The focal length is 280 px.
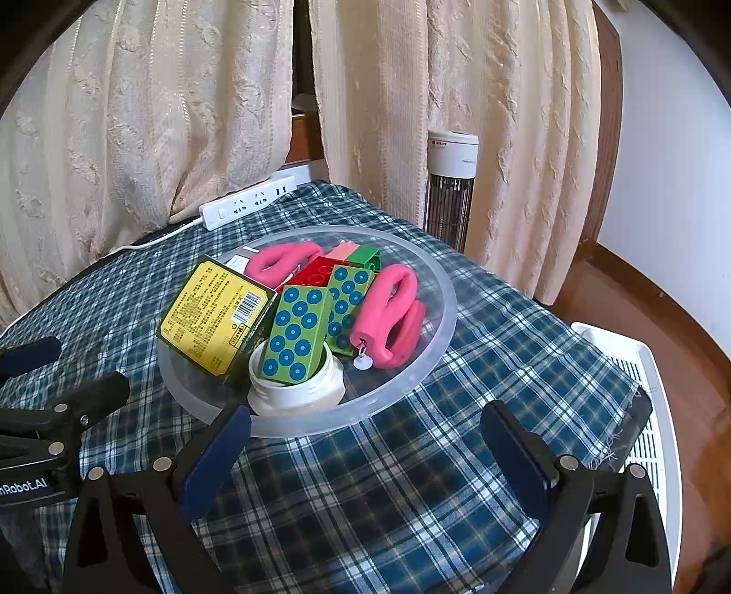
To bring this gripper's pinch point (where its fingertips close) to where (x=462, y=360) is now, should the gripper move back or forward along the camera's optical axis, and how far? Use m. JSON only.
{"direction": "forward", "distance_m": 0.043}

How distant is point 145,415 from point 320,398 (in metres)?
0.130

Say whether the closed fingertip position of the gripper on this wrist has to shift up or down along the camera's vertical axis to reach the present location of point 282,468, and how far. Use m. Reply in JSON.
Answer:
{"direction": "down", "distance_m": 0.038}

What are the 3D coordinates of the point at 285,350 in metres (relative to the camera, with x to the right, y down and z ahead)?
(-0.043, 0.015, 0.142)

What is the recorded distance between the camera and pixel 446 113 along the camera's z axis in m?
0.504

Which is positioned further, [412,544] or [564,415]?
[564,415]

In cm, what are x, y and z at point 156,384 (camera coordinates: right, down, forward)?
(-15.7, 4.7, 16.2)

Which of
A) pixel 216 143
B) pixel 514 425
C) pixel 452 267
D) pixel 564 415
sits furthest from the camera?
pixel 216 143

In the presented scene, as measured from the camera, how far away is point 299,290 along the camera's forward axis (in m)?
0.157

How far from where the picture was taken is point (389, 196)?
1.655 feet

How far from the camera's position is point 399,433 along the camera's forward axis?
0.139 meters

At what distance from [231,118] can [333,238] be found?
267 millimetres

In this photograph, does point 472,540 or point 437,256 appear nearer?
point 472,540

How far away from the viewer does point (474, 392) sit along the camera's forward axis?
15.5 centimetres

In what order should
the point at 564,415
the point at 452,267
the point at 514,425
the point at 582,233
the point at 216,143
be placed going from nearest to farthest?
the point at 514,425 → the point at 564,415 → the point at 452,267 → the point at 216,143 → the point at 582,233

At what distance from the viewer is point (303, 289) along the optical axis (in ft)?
0.516

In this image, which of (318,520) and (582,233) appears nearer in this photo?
(318,520)

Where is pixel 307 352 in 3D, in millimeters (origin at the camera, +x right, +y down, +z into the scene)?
(-31, 16, 142)

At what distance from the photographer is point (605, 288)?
1405 millimetres

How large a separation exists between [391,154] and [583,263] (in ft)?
6.408

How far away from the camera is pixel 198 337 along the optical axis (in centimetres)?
13.7

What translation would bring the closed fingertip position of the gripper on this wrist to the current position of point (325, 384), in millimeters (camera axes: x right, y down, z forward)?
(-23, -3, 13)

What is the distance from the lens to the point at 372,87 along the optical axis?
37.1 centimetres

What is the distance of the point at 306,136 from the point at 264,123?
16.0 centimetres

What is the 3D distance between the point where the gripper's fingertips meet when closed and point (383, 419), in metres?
0.024

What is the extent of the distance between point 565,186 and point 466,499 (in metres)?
1.182

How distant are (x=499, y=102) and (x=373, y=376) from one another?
0.732m
